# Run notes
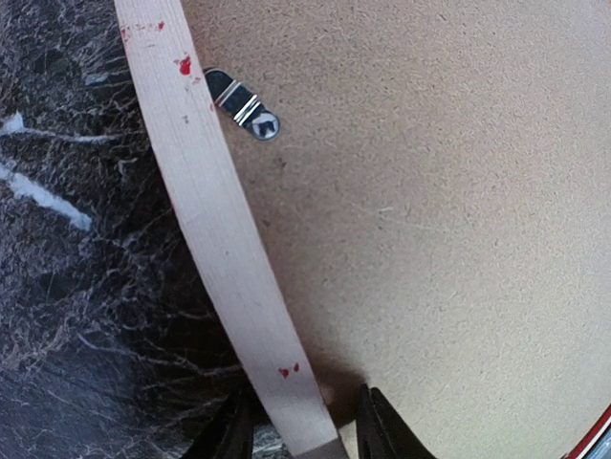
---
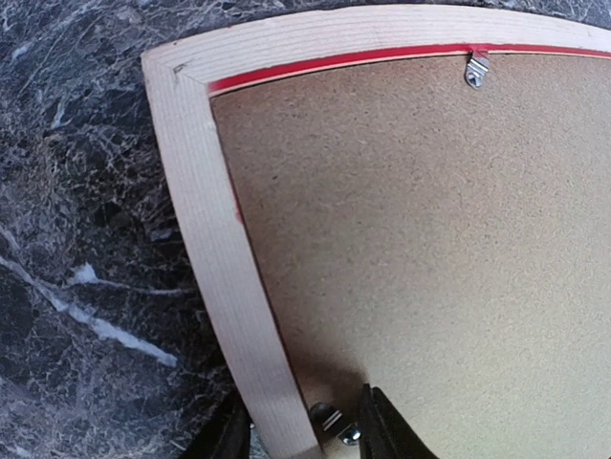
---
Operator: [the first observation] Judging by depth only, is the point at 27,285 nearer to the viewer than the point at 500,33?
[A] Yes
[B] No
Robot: A
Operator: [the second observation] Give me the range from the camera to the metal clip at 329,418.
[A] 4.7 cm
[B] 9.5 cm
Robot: B
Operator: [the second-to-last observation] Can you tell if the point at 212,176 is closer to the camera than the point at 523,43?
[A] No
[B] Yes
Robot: B
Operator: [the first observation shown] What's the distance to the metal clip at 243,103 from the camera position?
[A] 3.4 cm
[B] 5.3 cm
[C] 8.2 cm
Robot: C
